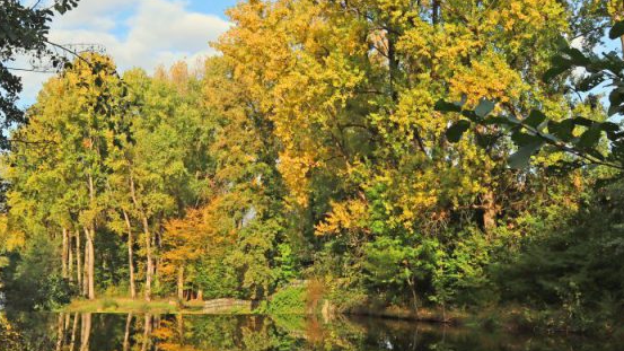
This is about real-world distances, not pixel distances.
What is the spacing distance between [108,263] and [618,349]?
38259 millimetres

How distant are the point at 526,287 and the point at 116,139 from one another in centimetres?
1382

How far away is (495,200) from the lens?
70.6ft

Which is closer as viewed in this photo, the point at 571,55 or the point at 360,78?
the point at 571,55

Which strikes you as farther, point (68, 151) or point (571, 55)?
point (68, 151)

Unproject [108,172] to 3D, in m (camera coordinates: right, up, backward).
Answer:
(-11.23, 0.18, -38.46)

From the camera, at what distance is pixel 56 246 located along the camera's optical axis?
47.2 metres

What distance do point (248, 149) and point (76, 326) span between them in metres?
12.6

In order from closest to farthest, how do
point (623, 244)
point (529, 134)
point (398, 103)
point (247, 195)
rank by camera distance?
point (529, 134)
point (623, 244)
point (398, 103)
point (247, 195)

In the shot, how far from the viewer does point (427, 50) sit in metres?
17.6

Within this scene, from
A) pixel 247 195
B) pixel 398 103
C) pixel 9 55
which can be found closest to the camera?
pixel 9 55

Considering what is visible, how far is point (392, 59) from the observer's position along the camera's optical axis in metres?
21.4

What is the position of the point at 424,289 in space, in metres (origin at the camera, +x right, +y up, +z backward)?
(3.66, -3.72, -24.15)

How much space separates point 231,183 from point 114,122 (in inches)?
1243

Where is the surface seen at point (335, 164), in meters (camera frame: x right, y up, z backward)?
(0.71, 0.37, -22.59)

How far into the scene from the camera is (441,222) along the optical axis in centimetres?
2209

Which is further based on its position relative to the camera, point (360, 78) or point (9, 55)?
point (360, 78)

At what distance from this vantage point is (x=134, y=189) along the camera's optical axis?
39393 millimetres

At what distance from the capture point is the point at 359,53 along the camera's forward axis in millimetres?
20811

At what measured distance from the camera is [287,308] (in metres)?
32.5

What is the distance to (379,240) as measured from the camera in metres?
23.0

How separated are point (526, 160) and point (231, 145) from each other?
34.2 m

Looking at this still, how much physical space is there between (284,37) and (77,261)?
1273 inches
